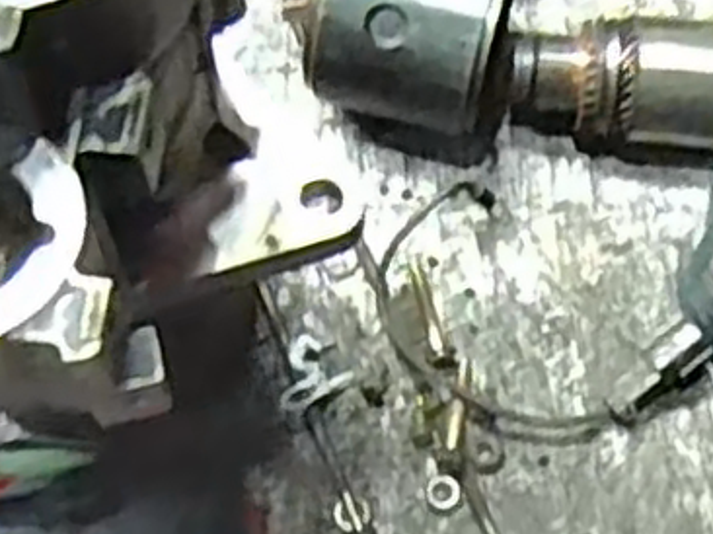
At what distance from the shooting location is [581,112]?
52.0 centimetres

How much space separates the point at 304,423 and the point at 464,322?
0.251ft

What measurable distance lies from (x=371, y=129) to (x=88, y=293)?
0.954ft

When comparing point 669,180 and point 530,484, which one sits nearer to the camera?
point 530,484

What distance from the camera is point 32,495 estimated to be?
0.452 m

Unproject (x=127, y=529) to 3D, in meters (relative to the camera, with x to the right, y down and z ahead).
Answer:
(-0.082, 0.094, 0.462)

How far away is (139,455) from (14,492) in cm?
4.8

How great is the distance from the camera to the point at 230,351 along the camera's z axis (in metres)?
0.496

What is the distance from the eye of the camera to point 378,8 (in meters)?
0.486

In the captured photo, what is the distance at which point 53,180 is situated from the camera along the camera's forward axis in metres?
0.281

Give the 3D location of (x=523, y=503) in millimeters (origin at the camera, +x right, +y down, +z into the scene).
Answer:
(63, 90, 481)

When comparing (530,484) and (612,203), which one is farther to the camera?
(612,203)

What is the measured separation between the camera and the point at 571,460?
0.489 metres

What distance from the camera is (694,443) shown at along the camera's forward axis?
0.491 metres

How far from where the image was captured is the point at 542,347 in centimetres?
50.8

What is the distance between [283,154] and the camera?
1.780 feet

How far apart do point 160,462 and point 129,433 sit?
0.016 metres

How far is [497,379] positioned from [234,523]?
0.116 metres

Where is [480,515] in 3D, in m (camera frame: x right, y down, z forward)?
(0.047, 0.093, 0.478)

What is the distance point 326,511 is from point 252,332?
77 mm
